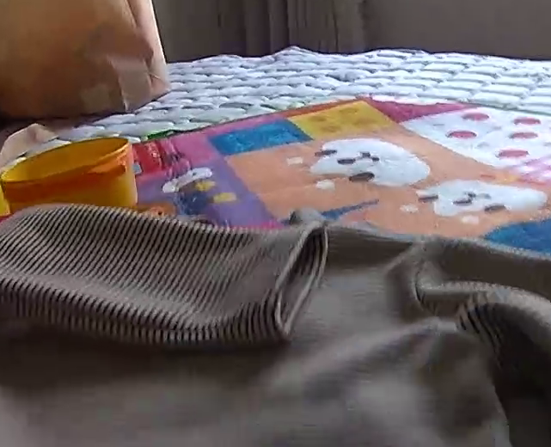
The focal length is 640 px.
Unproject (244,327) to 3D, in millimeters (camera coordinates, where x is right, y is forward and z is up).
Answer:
(-15, 293, -47)

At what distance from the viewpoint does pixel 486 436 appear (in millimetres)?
206

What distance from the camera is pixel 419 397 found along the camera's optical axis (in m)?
0.235

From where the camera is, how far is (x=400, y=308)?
0.946 ft

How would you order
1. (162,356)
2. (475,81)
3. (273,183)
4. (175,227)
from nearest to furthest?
1. (162,356)
2. (175,227)
3. (273,183)
4. (475,81)

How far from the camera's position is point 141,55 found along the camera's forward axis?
105.8 cm

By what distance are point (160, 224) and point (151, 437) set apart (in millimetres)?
140

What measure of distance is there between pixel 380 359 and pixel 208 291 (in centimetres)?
10.2

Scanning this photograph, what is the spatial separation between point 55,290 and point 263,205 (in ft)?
0.754

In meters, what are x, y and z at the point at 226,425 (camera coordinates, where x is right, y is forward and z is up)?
(-0.021, 0.246, -0.079)

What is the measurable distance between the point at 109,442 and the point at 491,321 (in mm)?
162

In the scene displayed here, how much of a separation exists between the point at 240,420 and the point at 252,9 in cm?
220.5

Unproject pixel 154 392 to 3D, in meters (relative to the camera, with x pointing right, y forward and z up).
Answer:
(-0.055, 0.273, -0.072)

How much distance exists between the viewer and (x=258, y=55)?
2.315 m

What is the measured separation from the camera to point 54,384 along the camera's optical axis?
28.4 centimetres

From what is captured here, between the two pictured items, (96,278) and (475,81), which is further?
(475,81)

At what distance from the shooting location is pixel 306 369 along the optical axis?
0.269m

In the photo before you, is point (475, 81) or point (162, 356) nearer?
point (162, 356)

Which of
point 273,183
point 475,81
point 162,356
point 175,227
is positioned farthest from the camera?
point 475,81

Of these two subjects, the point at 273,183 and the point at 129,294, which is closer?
the point at 129,294

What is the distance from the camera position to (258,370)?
0.275m

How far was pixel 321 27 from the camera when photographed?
84.63 inches

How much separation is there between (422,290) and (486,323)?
44 millimetres
